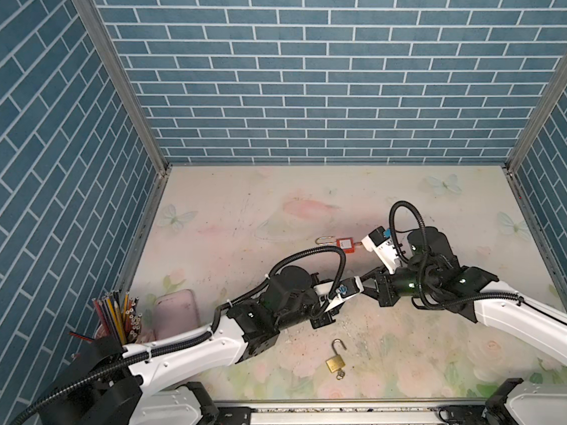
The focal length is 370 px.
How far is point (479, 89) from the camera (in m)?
1.061
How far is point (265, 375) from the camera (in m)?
0.821
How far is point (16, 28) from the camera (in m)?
0.675
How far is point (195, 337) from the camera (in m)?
0.525
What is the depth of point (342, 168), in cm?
124.0
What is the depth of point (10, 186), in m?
0.661
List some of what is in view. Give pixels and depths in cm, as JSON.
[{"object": "pink pencil cup", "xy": [117, 309], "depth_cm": 76.5}, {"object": "large brass padlock", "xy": [336, 364], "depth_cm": 84.2}]
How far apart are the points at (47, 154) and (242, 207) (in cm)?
50.3
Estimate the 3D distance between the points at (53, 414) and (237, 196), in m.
0.769
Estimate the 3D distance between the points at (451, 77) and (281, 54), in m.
0.472
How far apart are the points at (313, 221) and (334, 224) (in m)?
0.063
